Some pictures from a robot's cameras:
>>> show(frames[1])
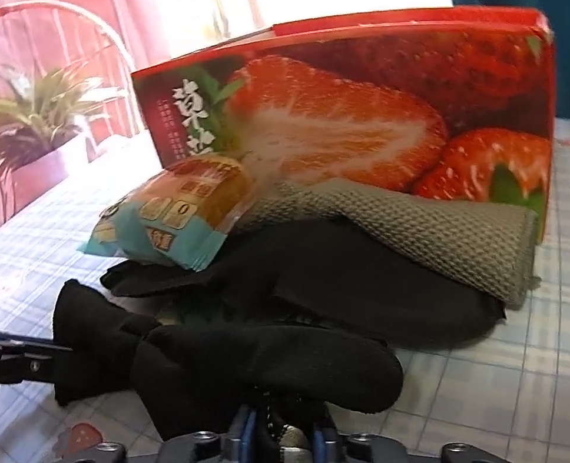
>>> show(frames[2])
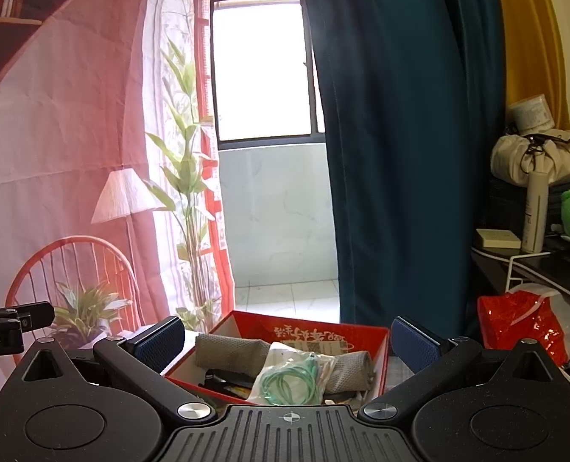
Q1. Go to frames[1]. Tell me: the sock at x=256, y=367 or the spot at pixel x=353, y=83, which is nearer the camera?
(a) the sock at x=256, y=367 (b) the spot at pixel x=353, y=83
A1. a

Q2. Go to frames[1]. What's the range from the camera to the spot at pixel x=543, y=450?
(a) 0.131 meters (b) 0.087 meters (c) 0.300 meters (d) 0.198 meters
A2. a

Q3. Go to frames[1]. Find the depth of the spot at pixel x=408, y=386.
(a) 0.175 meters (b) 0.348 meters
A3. a

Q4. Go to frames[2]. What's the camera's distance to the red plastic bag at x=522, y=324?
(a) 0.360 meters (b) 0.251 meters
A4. a

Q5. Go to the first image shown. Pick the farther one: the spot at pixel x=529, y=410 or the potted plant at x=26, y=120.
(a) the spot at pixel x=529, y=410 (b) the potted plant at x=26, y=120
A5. b

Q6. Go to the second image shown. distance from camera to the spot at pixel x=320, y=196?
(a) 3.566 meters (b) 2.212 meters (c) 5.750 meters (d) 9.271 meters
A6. b

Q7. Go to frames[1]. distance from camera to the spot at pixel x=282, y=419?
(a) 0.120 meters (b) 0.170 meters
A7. a

